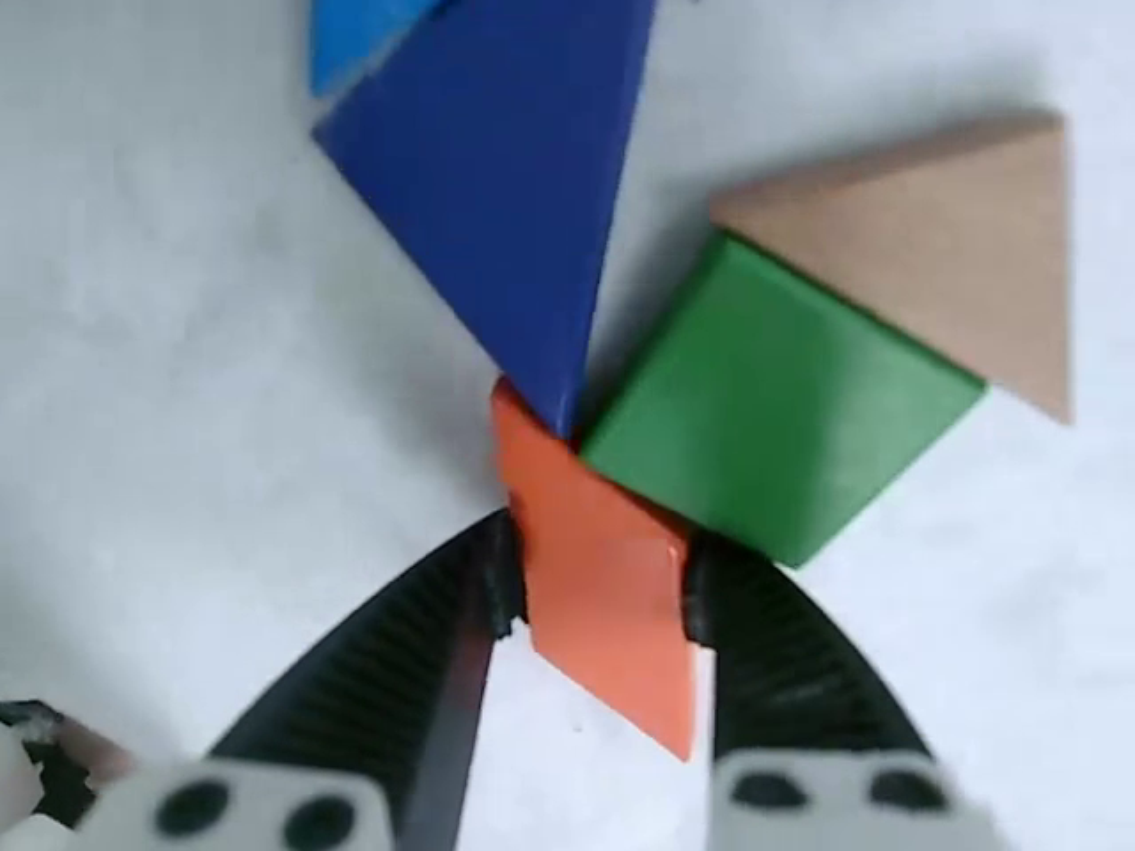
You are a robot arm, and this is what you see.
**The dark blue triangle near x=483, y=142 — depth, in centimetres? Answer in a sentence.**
The z-distance from the camera to the dark blue triangle near x=483, y=142 is 8.7 cm.

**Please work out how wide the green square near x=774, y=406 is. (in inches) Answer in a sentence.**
The real width of the green square near x=774, y=406 is roughly 1.4 in.

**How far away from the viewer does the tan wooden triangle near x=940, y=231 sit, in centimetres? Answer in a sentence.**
Along the camera's viewing axis, the tan wooden triangle near x=940, y=231 is 8.4 cm out.

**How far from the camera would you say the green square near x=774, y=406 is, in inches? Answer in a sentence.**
Measured from the camera, the green square near x=774, y=406 is 3.9 in away.

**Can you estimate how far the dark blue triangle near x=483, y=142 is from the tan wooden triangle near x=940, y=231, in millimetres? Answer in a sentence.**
The distance from the tan wooden triangle near x=940, y=231 to the dark blue triangle near x=483, y=142 is 50 mm.

